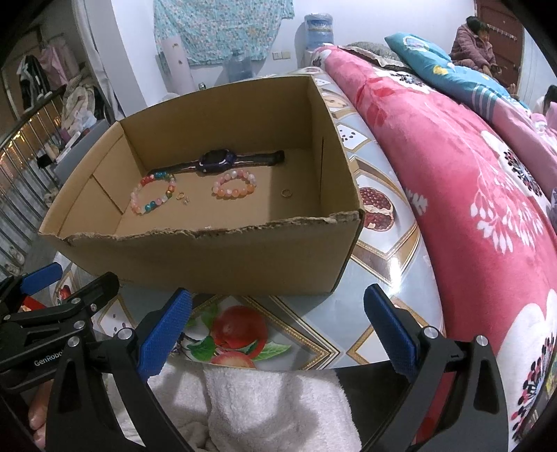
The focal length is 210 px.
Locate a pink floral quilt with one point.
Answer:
[470, 195]

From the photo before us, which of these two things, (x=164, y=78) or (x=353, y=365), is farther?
(x=164, y=78)

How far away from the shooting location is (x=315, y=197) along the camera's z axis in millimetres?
245

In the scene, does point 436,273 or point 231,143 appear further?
point 231,143

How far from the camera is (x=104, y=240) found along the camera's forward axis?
0.345 ft

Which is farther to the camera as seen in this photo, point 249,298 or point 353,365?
point 249,298

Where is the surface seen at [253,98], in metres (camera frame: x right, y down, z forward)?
(-0.029, -0.170, 0.238)

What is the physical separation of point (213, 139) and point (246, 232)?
0.814 feet

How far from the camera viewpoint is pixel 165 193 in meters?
0.28

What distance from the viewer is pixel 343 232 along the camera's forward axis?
0.10 meters

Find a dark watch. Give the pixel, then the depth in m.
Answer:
(218, 159), 0.286 m

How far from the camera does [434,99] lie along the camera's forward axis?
0.35 meters

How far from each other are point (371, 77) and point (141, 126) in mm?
533

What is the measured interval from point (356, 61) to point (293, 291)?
736mm

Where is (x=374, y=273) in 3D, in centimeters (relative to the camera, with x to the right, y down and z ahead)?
(9.3, 4.1, 18.7)

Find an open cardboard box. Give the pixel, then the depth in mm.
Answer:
(209, 257), 118 mm

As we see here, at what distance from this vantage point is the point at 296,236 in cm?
9.8

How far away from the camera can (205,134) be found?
0.921 ft

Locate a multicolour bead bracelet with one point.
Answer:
(151, 195)

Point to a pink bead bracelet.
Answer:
[234, 185]

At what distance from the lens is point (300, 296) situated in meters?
0.18

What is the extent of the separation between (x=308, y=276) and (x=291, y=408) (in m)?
0.13
